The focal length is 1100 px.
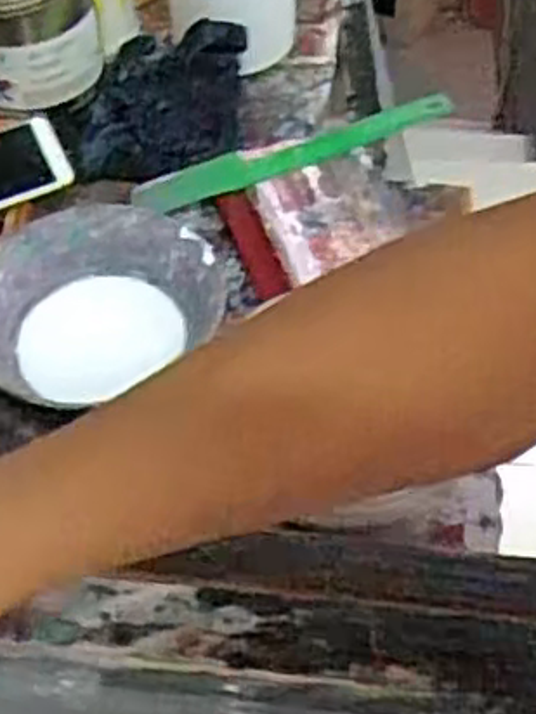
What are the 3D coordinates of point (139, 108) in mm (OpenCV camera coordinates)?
(-96, -187, 803)

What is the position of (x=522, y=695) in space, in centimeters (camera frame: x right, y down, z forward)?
(8.8, 11.7, 40.6)

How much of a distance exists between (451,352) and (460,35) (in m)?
2.501

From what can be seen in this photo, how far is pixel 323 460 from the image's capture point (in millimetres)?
347

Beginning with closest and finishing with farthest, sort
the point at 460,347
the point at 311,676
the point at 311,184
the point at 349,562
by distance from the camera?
the point at 460,347 < the point at 311,676 < the point at 349,562 < the point at 311,184

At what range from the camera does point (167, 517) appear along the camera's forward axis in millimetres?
347

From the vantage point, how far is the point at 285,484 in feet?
1.143

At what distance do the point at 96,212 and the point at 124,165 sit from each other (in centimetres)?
10.8

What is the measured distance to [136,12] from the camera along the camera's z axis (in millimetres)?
925

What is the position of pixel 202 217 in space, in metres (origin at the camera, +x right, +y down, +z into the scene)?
(-0.047, -0.100, 0.772)

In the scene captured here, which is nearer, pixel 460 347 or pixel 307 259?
pixel 460 347

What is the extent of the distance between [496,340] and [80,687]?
212mm

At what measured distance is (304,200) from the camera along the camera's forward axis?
30.31 inches

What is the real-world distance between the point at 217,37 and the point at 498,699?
1.864 feet

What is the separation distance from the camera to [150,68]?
0.817 m

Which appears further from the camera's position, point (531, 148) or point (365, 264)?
point (531, 148)

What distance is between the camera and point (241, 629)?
0.416m

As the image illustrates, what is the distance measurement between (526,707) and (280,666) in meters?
0.086

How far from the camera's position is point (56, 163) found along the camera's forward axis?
72.8cm

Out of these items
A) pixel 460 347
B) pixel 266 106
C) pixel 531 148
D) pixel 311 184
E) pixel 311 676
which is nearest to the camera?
pixel 460 347

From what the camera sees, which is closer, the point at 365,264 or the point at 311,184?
the point at 365,264

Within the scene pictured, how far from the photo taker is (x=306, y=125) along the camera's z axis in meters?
0.855

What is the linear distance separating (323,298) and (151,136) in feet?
1.611
